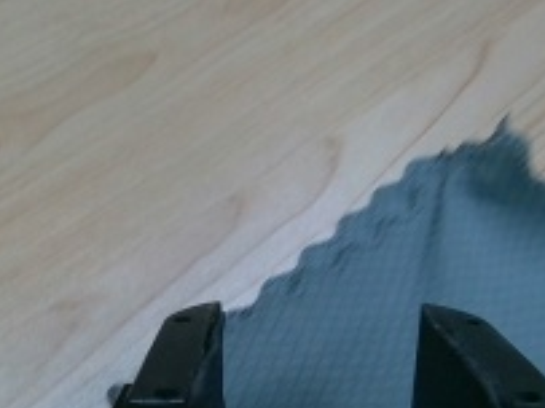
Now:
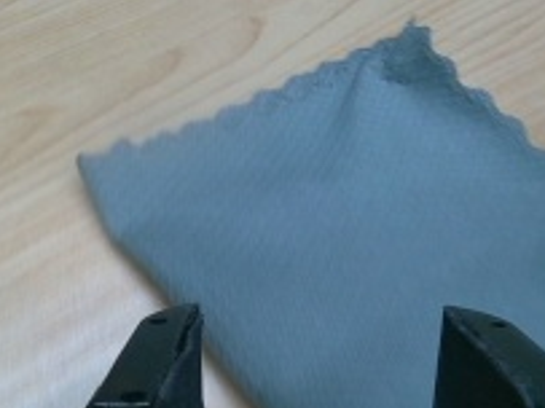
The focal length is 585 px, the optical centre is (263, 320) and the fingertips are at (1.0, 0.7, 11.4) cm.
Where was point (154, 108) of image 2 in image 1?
[212, 285]
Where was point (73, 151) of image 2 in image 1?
[119, 359]
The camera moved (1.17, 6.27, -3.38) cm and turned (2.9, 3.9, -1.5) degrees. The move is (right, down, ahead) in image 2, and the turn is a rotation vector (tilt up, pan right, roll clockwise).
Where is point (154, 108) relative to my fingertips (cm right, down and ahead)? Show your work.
Match in image 1: (212, 285)
Lens distortion: small
Without the rotation = (212, 285) rotated by (-2.9, -3.9, 1.5) degrees = (172, 313)
Disparity in y = 313 − 108 = 205 px
Pixels from centre = 313 − 320 = -7 px
Depth = (focal length × move down − pixels from centre × move ahead) / disparity = (585 × 6.27 − (-7) × (-3.38)) / 205 = (3667.95 − 23.66) / 205 = 3644.29 / 205 = 17.8 cm
Right of the camera = (x − centre x) × depth / focal length = (154 − 263) × 17.8 / 585 = -3.3 cm
Down from the camera = (y − centre y) × depth / focal length = (108 − 320) × 17.8 / 585 = -6.5 cm
Offset = (right, down, depth) − fingertips = (-3.3, -6.5, 17.8) − (1.0, 0.7, 11.4) = (-4.3, -7.2, 6.4) cm
Between the fingers? no
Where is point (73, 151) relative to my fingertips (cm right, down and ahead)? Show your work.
Match in image 1: (119, 359)
Lens distortion: small
Without the rotation = (119, 359) rotated by (-2.9, -3.9, 1.5) degrees = (74, 386)
Disparity in y = 386 − 151 = 235 px
Pixels from centre = 386 − 320 = 66 px
Depth = (focal length × move down − pixels from centre × move ahead) / disparity = (585 × 6.27 − 66 × (-3.38)) / 235 = (3667.95 − (-223.08)) / 235 = 3891.03 / 235 = 16.6 cm
Right of the camera = (x − centre x) × depth / focal length = (73 − 263) × 16.6 / 585 = -5.4 cm
Down from the camera = (y − centre y) × depth / focal length = (151 − 320) × 16.6 / 585 = -4.8 cm
Offset = (right, down, depth) − fingertips = (-5.4, -4.8, 16.6) − (1.0, 0.7, 11.4) = (-6.4, -5.5, 5.2) cm
Between the fingers? no
